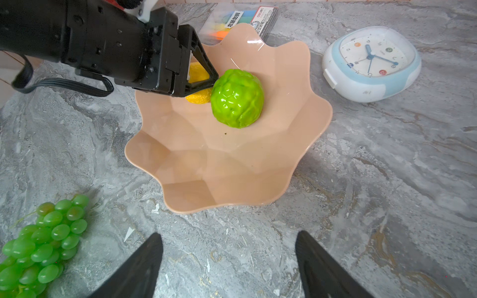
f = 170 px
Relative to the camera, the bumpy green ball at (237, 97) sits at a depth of 20.1 centimeters.
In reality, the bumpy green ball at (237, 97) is 6.8 centimeters wide.
